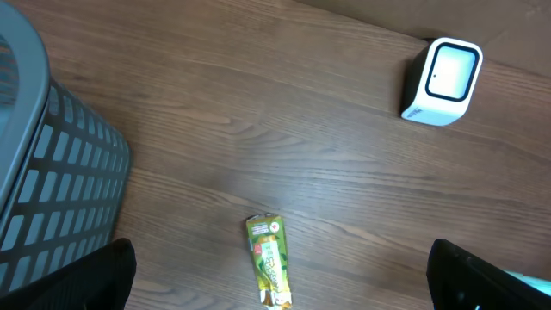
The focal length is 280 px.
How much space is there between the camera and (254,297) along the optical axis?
0.438 m

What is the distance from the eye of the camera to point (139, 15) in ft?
1.616

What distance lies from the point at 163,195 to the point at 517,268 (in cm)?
61.5

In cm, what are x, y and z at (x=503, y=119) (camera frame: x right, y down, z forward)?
(42.5, -7.0, 52.0)

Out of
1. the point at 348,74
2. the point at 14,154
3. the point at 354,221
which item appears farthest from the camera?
the point at 348,74

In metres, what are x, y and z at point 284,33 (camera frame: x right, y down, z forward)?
(0.013, -0.225, 0.510)

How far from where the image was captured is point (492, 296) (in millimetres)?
64

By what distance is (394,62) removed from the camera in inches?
20.44

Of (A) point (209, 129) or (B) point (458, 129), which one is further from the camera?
(B) point (458, 129)

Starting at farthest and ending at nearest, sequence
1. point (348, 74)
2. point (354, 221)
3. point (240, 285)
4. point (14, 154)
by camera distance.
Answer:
point (348, 74)
point (354, 221)
point (240, 285)
point (14, 154)

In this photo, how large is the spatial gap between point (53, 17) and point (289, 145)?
46.5 cm

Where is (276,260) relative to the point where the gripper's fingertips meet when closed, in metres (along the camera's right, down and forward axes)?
(0.000, 0.117, 0.309)

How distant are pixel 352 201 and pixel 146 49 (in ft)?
1.451

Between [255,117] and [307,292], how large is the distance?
29.9 centimetres

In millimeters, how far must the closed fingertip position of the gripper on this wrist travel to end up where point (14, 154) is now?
194

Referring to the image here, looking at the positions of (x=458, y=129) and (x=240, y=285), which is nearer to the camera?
(x=240, y=285)

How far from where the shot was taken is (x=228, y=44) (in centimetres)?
49.8

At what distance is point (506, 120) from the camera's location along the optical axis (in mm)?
521

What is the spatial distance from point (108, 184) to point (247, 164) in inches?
7.94

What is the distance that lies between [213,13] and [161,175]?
0.304 metres

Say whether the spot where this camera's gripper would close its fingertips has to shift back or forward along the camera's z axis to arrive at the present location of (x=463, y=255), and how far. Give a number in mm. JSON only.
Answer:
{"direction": "back", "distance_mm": 19}

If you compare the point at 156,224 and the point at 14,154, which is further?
the point at 156,224

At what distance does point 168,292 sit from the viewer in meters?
0.429

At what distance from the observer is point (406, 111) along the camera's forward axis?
478mm

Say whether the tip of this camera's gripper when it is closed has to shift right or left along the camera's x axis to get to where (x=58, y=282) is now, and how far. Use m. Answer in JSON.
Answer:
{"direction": "left", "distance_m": 0.050}

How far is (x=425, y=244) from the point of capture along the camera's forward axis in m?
0.472

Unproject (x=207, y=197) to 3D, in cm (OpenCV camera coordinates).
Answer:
(-11.3, 6.7, 45.5)
